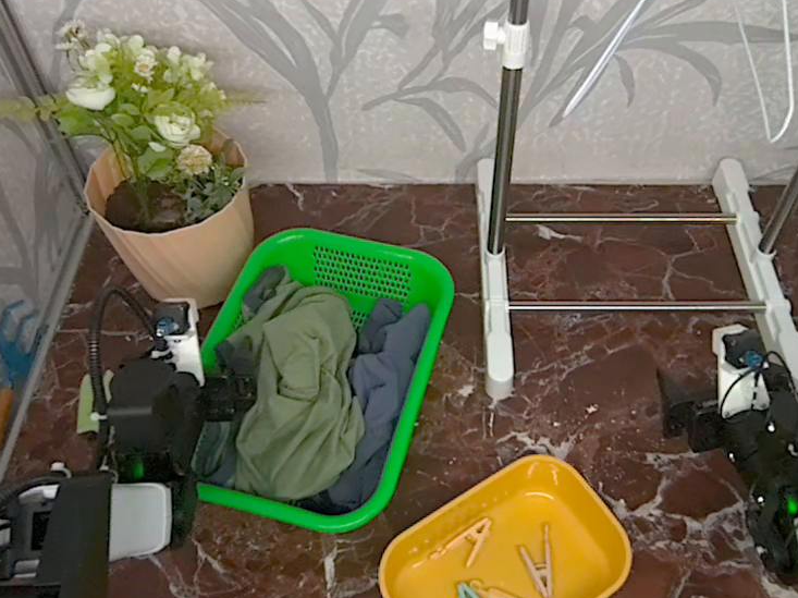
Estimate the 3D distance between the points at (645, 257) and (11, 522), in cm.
87.2
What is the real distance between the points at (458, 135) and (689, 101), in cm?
33.8
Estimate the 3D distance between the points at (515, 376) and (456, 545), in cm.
22.0
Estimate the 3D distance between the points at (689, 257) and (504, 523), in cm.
49.2
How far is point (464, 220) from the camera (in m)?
1.200
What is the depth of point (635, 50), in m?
1.097
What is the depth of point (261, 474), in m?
0.860
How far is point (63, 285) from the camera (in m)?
1.158
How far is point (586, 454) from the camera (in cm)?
95.6
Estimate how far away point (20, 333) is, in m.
1.093
